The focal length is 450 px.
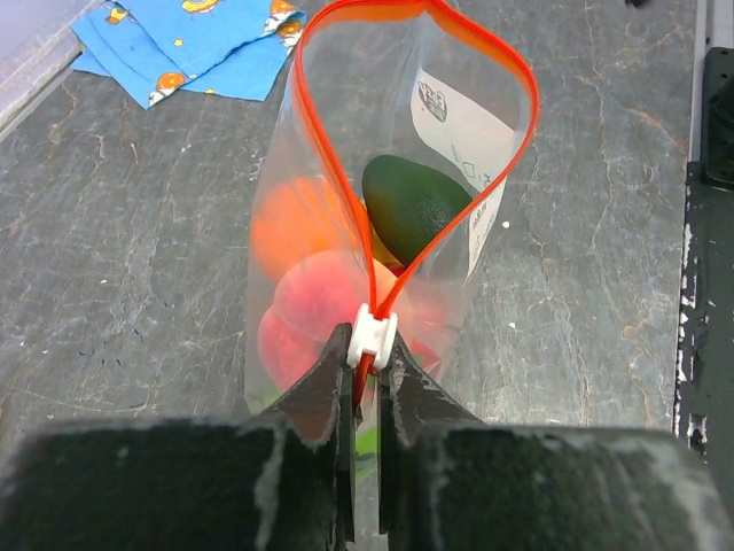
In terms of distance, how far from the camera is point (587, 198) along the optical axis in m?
0.415

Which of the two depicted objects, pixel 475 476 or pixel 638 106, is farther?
pixel 638 106

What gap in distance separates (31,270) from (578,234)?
19.64 inches

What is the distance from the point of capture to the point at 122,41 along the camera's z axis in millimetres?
548

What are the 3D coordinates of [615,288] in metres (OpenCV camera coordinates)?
(0.200, 0.012, 0.369)

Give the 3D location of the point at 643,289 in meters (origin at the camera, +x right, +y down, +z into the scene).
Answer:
(0.223, 0.012, 0.367)

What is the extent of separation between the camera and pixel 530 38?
53.0cm

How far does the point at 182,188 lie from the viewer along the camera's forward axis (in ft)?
1.460

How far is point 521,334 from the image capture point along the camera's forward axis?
0.354 m

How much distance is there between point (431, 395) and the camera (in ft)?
0.290

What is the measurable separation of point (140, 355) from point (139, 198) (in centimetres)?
16.9

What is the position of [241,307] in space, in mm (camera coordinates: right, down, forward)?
(-112, 27, 379)

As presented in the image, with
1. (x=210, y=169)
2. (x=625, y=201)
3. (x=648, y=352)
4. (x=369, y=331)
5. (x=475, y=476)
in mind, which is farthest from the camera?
(x=210, y=169)

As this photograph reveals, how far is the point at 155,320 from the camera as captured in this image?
37.7cm

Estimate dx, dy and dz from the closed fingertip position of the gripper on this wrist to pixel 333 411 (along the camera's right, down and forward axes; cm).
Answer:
(-0.5, 0.5, -6.9)

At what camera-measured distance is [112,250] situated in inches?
16.28

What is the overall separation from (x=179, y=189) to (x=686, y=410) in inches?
18.68

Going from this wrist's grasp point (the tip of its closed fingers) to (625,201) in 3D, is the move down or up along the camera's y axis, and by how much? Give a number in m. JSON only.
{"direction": "up", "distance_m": 0.087}

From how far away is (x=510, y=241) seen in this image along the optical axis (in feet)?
1.299

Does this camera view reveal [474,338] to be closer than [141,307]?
Yes

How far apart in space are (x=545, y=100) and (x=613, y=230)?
17.1 centimetres

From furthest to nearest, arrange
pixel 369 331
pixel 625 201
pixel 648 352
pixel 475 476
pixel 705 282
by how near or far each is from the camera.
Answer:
pixel 625 201
pixel 705 282
pixel 648 352
pixel 369 331
pixel 475 476

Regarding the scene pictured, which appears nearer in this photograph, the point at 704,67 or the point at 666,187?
the point at 666,187

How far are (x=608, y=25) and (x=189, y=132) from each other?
507 mm

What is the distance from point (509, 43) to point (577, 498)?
59.2cm

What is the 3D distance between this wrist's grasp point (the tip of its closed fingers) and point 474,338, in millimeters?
224

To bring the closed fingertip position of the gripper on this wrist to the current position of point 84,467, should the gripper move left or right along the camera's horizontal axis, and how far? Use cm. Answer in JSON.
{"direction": "left", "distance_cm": 1.9}
